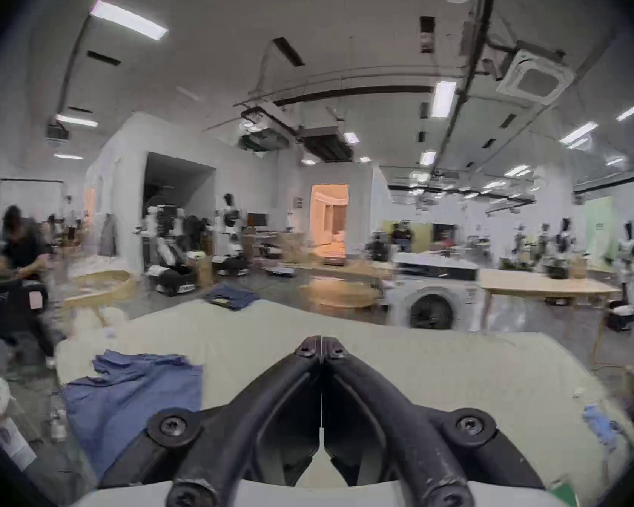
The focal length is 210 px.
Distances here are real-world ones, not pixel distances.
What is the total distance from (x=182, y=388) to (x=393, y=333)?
0.879 meters

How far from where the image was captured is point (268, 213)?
6.410m

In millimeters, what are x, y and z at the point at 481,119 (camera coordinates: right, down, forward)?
(5513, -4437, 4801)

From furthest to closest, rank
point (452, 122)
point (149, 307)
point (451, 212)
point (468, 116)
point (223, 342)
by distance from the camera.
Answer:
point (451, 212) → point (468, 116) → point (452, 122) → point (149, 307) → point (223, 342)

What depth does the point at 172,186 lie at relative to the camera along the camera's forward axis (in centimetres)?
494.6

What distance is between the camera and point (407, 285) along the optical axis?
1.325m

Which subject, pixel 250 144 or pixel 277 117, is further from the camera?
pixel 250 144

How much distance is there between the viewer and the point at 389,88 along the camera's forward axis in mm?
2967

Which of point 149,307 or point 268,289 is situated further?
point 268,289

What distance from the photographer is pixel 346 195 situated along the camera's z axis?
6.405 metres

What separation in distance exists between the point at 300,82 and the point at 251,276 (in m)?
5.007

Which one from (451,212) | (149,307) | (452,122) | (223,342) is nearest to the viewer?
(223,342)

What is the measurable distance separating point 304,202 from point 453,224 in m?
5.513

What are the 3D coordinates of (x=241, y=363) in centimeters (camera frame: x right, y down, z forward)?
(-25.3, 37.1, 63.1)

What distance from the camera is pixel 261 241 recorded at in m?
4.737

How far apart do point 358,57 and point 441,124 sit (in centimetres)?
430.2

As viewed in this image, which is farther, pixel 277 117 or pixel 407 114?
pixel 407 114

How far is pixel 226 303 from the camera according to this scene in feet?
3.507

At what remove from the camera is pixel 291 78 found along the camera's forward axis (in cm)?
459.5

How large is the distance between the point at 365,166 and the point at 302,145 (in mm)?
2080

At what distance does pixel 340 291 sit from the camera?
6.654 ft

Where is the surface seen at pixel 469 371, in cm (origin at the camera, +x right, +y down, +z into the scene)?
(53.8, 42.7, 56.1)

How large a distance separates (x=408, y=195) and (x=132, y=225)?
8.173 meters
